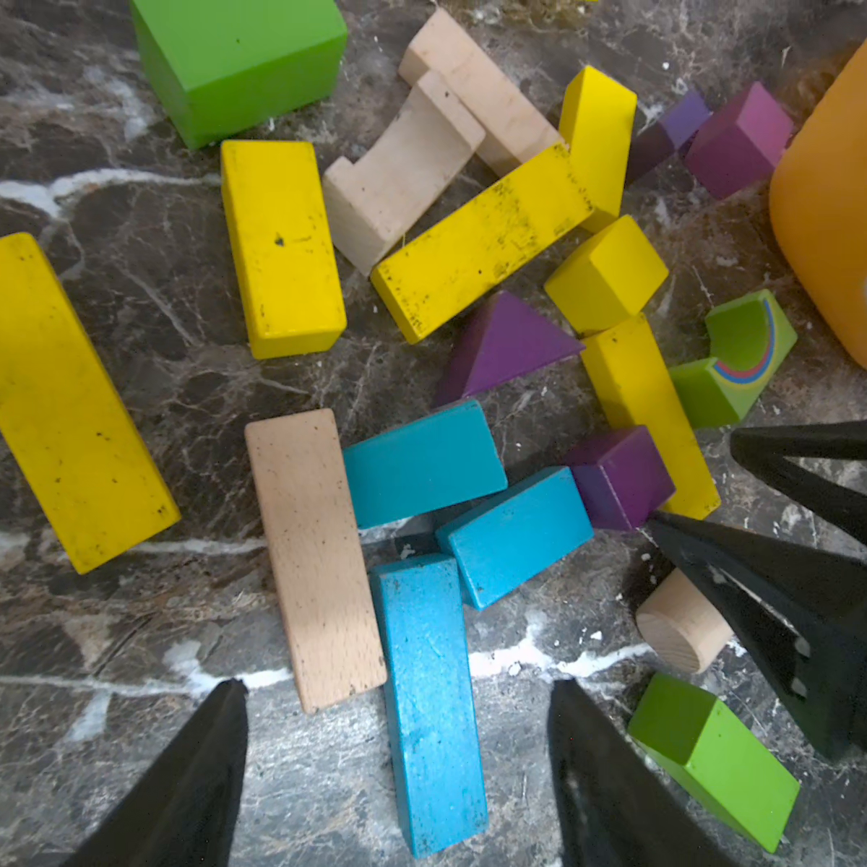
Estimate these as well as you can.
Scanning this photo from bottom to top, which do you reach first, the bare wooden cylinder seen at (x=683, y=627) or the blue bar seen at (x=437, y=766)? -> the blue bar
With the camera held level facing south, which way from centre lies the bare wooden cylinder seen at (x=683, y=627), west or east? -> west
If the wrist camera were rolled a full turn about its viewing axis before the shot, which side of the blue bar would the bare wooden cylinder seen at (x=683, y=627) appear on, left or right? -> right
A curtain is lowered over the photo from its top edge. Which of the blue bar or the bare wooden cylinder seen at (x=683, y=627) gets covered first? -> the bare wooden cylinder
